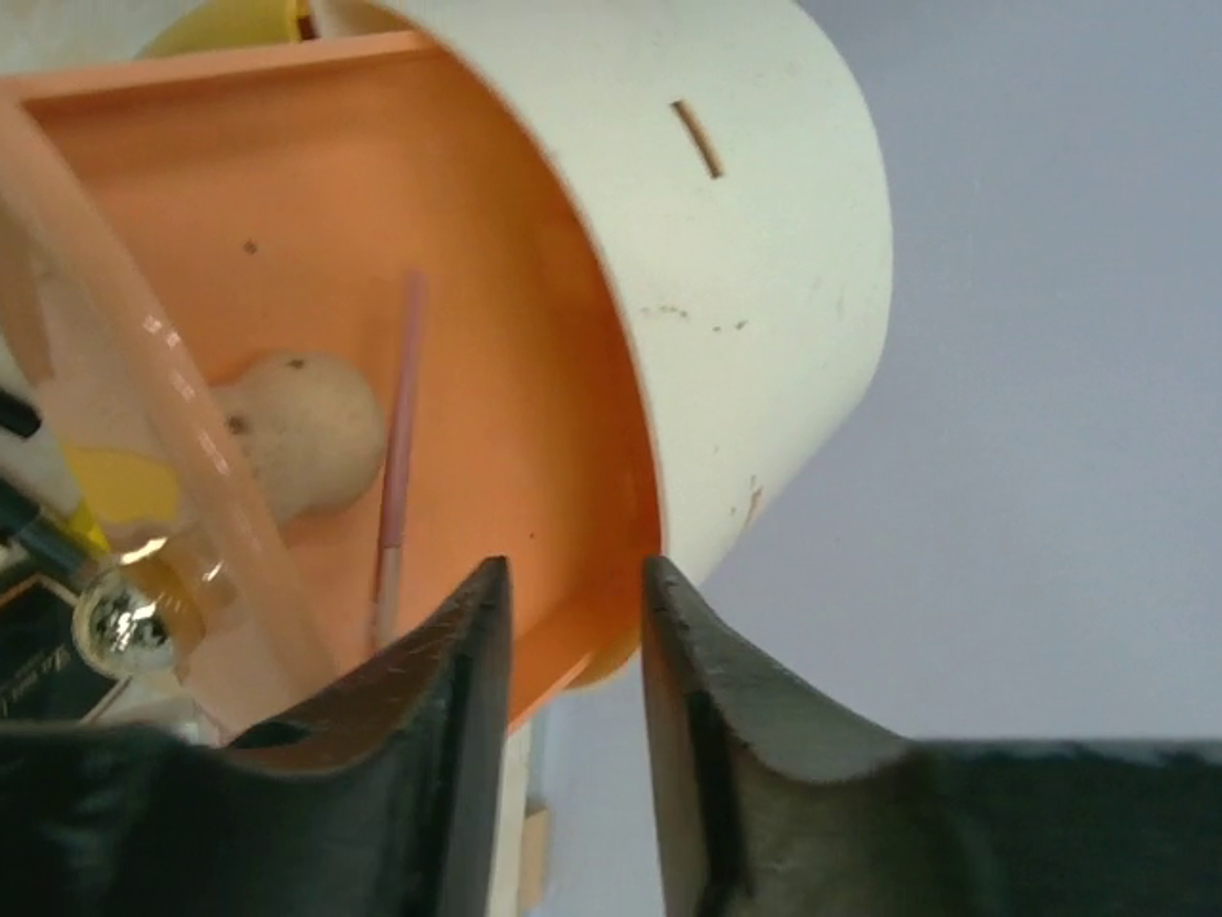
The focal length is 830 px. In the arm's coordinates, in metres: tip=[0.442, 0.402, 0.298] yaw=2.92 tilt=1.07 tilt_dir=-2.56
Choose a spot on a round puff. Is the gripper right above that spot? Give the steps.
Round puff: pixel (308, 430)
Going straight down, the gripper lands at: (298, 505)
Error right in the picture ≈ -0.012 m
Error up in the picture ≈ 0.022 m
Picture right, in the arm's axes = (cos(yaw), sin(yaw)) = (cos(2.92), sin(2.92)) = (-0.976, 0.220)
Picture up, in the arm's axes = (-sin(yaw), cos(yaw)) = (-0.220, -0.976)
Move = error right · picture right + error up · picture up = -0.012 · (-0.976, 0.220) + 0.022 · (-0.220, -0.976) = (0.007, -0.024) m
Goal = tip + move = (0.442, 0.402) + (0.007, -0.024) = (0.449, 0.378) m
Length of the move = √(0.007² + (-0.024)²) = 0.025 m
Lined up (within 0.02 m)? 0.025 ≥ 0.02, so no
